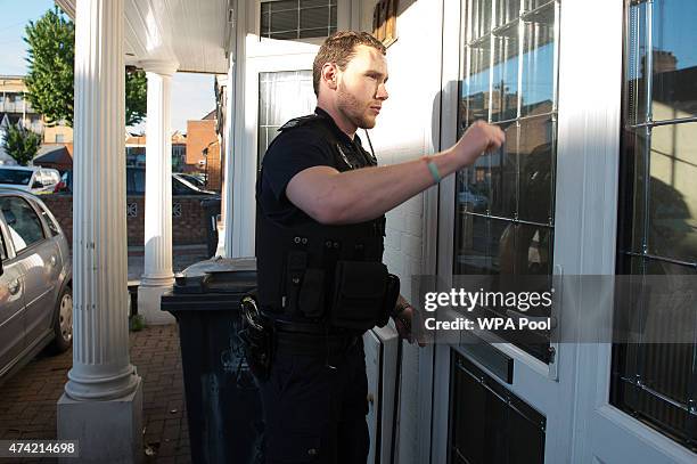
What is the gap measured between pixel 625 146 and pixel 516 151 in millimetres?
536

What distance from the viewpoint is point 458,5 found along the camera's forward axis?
2.46 meters

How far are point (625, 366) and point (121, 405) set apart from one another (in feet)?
10.2

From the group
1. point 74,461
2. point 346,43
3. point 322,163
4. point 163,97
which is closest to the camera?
point 322,163

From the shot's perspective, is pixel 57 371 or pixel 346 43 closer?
pixel 346 43

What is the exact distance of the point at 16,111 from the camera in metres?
63.0

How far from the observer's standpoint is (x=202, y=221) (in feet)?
53.4

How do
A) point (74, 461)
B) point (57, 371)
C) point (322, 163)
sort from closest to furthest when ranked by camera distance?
point (322, 163) < point (74, 461) < point (57, 371)

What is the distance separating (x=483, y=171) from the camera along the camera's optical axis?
229cm

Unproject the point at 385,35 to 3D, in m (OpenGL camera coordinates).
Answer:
(0.21, 1.10, -3.49)

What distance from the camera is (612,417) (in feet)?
5.03

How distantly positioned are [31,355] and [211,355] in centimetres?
302

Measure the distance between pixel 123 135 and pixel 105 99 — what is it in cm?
25

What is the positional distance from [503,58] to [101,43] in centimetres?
261

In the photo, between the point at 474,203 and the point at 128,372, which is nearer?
the point at 474,203

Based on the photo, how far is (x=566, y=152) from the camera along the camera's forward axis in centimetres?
169

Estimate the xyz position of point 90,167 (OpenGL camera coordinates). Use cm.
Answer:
(-155, 39, -371)

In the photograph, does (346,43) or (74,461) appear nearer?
(346,43)

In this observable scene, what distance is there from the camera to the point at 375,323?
2.03 meters

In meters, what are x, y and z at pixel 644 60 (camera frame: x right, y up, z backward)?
(0.70, 0.40, -1.46)

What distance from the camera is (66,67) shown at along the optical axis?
2922 cm

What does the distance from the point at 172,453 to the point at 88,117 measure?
2.17 meters

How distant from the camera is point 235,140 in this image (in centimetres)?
575
